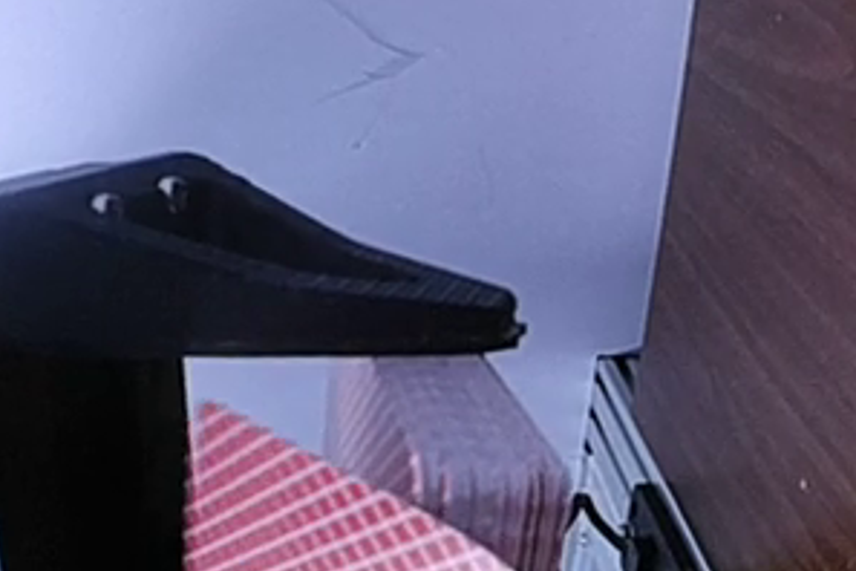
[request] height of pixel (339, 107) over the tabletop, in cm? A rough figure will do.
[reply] 18 centimeters
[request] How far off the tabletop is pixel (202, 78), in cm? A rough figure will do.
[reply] 26 centimeters
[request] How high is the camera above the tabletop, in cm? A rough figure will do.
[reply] 20 centimeters
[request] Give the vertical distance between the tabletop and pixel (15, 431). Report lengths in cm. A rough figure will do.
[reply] 25 centimeters
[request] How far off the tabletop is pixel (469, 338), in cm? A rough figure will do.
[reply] 18 centimeters
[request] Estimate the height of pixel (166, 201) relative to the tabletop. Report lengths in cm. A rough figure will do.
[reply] 23 centimeters
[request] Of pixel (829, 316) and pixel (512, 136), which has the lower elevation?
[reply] Pixel (829, 316)
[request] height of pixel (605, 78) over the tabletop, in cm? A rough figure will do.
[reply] 3 centimeters
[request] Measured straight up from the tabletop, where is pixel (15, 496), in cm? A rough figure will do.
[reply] 25 centimeters
